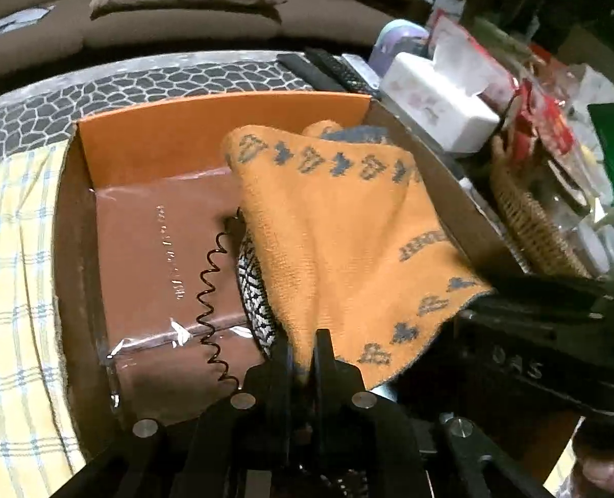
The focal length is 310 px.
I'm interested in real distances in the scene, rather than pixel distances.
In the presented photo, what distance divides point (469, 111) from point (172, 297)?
40.7 cm

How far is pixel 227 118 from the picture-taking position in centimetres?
20.6

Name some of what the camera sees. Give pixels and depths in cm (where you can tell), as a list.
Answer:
- brown book (166, 267): 15.9 cm
- black coiled cord (202, 297)
- open box (202, 135): 20.6 cm

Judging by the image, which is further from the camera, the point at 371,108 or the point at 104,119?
the point at 371,108

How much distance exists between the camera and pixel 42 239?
100 millimetres

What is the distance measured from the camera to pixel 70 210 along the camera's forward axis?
13.0 centimetres

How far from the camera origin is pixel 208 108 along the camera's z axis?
0.631ft

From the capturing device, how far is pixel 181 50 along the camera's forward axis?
2.406 feet

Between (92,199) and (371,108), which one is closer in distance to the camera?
(92,199)

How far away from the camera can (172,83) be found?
35.4cm

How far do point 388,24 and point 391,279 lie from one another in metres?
0.580

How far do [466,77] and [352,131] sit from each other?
1.092 feet

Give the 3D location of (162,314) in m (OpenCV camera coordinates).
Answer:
(-0.071, 0.032, 0.141)

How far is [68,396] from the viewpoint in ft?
0.242

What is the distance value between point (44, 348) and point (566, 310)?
0.201m

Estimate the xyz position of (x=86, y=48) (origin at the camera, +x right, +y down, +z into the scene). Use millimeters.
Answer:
(-606, -568, 578)

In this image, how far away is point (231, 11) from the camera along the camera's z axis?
70.7cm

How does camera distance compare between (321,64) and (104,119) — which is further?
(321,64)
